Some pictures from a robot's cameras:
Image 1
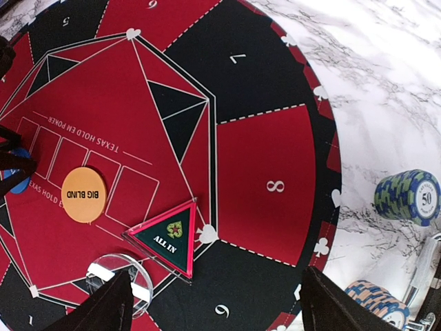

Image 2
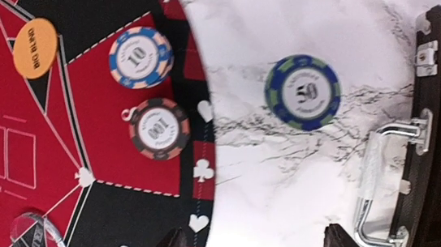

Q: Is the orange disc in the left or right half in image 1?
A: left
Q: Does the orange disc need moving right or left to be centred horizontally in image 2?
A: right
